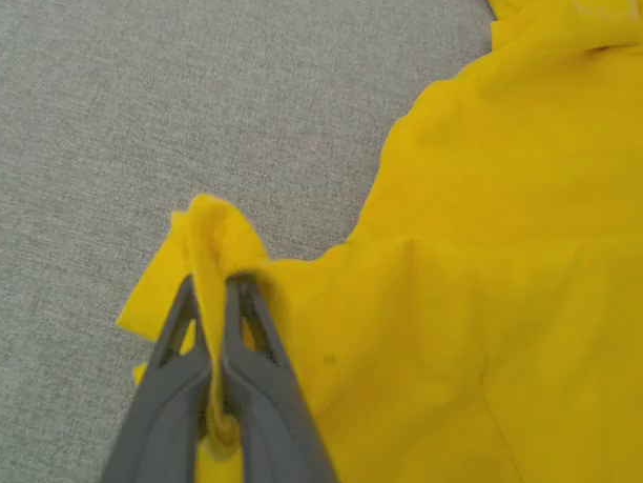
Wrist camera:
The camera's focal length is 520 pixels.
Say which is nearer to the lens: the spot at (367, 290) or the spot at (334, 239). spot at (367, 290)
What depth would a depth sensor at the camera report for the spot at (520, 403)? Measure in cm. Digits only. 17.4
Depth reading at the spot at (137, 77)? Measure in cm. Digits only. 19.4
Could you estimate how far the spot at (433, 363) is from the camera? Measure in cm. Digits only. 16.3
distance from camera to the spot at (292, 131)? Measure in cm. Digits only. 20.3
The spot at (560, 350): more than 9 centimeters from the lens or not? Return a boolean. true
